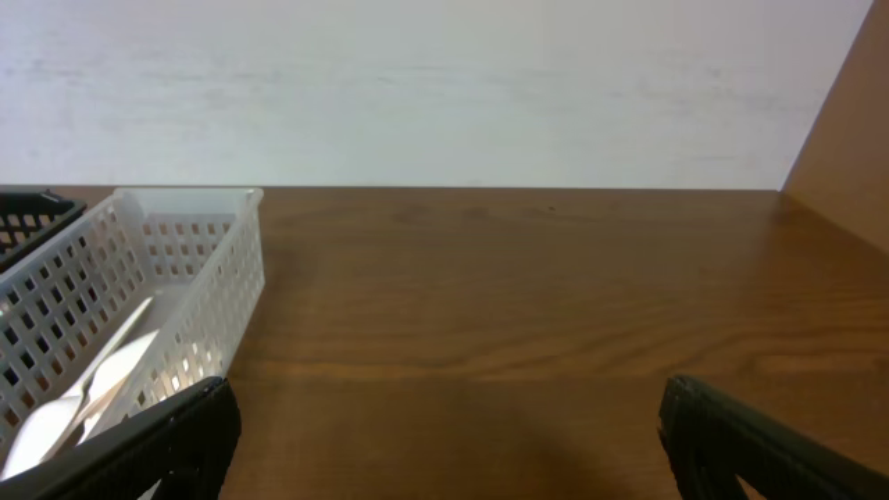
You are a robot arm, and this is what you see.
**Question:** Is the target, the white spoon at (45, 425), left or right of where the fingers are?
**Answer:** left

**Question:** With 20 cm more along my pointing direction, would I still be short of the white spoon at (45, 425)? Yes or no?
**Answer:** No.

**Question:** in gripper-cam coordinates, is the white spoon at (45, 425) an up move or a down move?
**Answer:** down

